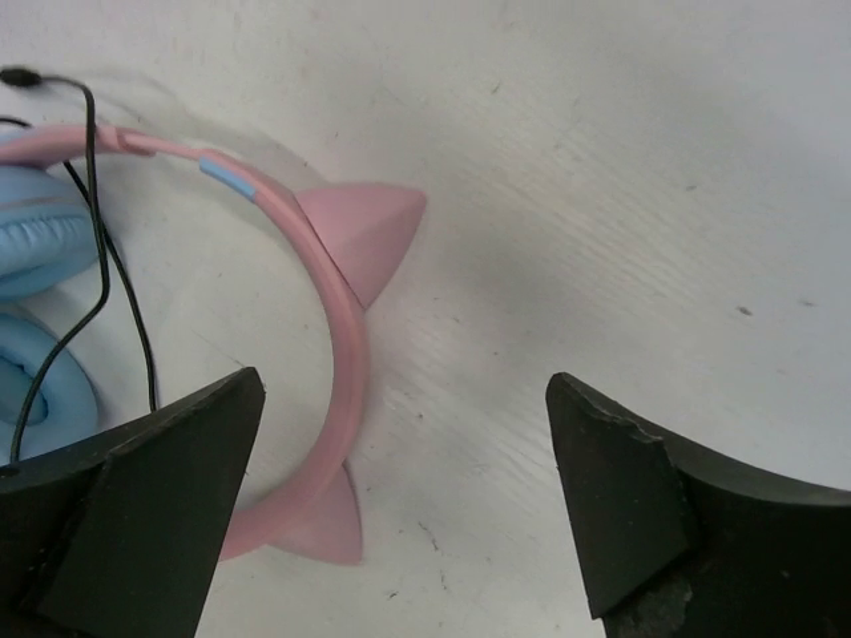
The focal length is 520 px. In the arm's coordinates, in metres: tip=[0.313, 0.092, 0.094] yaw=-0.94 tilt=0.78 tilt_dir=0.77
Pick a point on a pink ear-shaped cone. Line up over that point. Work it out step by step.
Pink ear-shaped cone: pixel (326, 532)
Where the gripper would land: (434, 347)
Error right in the image ~ -0.051 m
Error up in the image ~ -0.090 m
Image right, in the arm's axes = (cos(yaw), sin(yaw)) = (cos(-0.94), sin(-0.94)) = (0.590, -0.808)
Image up, in the arm's axes = (-sin(yaw), cos(yaw)) = (0.808, 0.590)
Move = error right * image right + error up * image up = -0.051 * (0.590, -0.808) + (-0.090) * (0.808, 0.590) = (-0.103, -0.012) m
Target = tip + move = (0.313, 0.092) + (-0.103, -0.012) = (0.210, 0.080) m
Distance to move = sqrt((-0.103)**2 + (-0.012)**2) = 0.104 m
Lined up already (within 0.02 m)? 0.104 >= 0.02, so no
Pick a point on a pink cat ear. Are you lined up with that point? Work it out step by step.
Pink cat ear: pixel (364, 222)
Where the gripper would land: (434, 347)
Error right in the image ~ -0.028 m
Error up in the image ~ 0.051 m
Image right, in the arm's axes = (cos(yaw), sin(yaw)) = (cos(-0.94), sin(-0.94)) = (0.590, -0.808)
Image up, in the arm's axes = (-sin(yaw), cos(yaw)) = (0.808, 0.590)
Move = error right * image right + error up * image up = -0.028 * (0.590, -0.808) + 0.051 * (0.808, 0.590) = (0.025, 0.053) m
Target = tip + move = (0.313, 0.092) + (0.025, 0.053) = (0.338, 0.145) m
Distance to move = sqrt(0.025**2 + 0.053**2) = 0.059 m
Lined up (within 0.02 m)? 0.059 >= 0.02, so no
